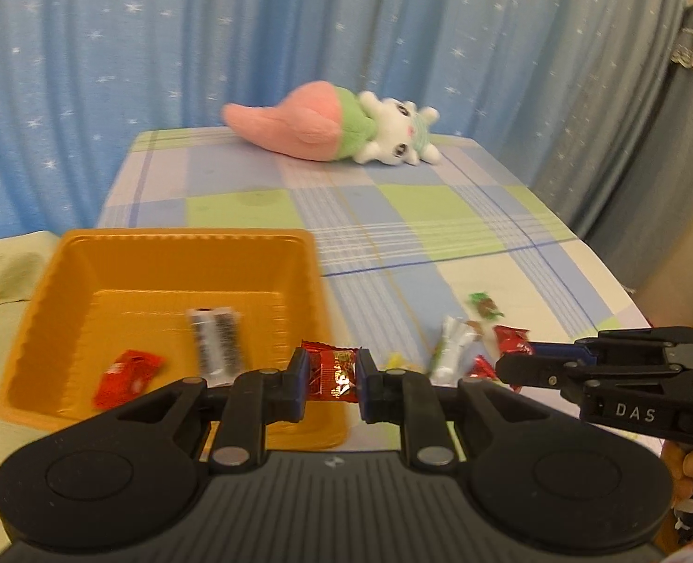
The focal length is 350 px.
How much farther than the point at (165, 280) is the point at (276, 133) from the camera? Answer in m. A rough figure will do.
Close to 0.19 m.
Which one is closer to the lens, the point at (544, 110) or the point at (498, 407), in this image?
The point at (498, 407) is nearer.
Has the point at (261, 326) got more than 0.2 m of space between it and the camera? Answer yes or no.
yes
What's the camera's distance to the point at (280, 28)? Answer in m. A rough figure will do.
Roughly 0.60 m.
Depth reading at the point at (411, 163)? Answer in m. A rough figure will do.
0.63 m or so.
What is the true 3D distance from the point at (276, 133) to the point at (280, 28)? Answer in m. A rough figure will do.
~0.33 m
